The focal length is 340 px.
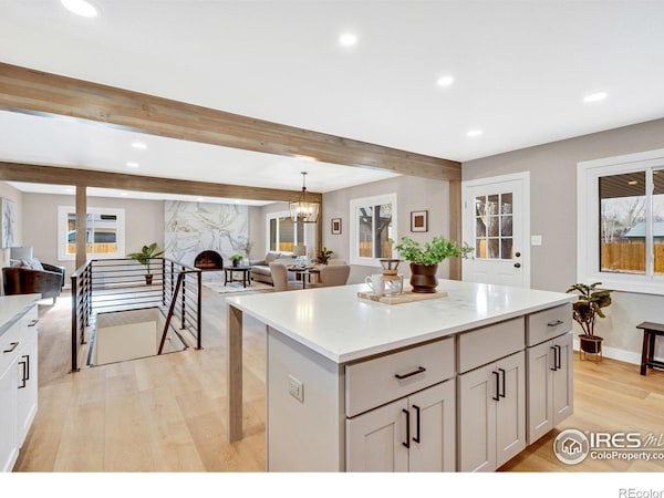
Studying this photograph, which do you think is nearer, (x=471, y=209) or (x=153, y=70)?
(x=153, y=70)

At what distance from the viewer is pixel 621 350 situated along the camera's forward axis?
337 centimetres

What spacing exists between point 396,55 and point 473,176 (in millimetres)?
3017

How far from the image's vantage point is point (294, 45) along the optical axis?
2.03 m

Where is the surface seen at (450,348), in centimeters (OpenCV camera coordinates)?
(51, 42, 143)

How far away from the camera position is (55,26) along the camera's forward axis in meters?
1.86

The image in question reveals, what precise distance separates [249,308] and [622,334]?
3.77 m

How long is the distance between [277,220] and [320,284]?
15.9 ft

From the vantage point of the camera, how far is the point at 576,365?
3.27 m

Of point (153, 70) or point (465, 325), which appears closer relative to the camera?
point (465, 325)

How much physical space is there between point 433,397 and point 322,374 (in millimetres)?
489

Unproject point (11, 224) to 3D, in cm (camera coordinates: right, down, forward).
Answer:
(-653, -51, 692)

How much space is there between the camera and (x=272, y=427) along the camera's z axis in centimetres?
156

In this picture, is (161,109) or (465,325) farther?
(161,109)

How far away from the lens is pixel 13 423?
1719mm

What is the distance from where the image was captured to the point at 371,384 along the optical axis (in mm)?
1186

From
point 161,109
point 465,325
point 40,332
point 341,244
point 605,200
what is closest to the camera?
point 465,325

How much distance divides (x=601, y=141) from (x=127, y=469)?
481 centimetres

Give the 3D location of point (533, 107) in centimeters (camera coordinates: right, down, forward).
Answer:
(176, -123, 291)

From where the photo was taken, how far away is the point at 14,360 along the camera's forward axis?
175cm

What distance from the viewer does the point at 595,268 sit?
354 centimetres

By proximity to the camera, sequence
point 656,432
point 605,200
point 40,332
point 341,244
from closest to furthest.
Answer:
point 656,432, point 605,200, point 40,332, point 341,244

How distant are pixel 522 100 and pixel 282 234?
317 inches
